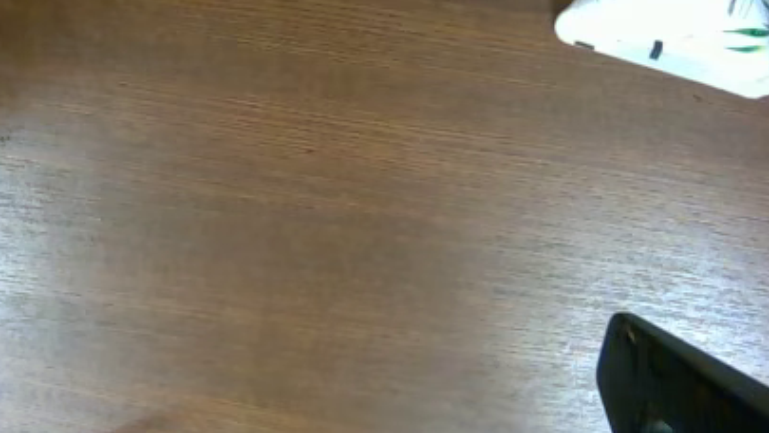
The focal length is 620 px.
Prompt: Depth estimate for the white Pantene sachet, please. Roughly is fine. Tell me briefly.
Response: Roughly 20 centimetres.

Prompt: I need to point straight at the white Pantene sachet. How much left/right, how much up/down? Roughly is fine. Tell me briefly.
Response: Slide 13 centimetres to the right and 2 centimetres up.

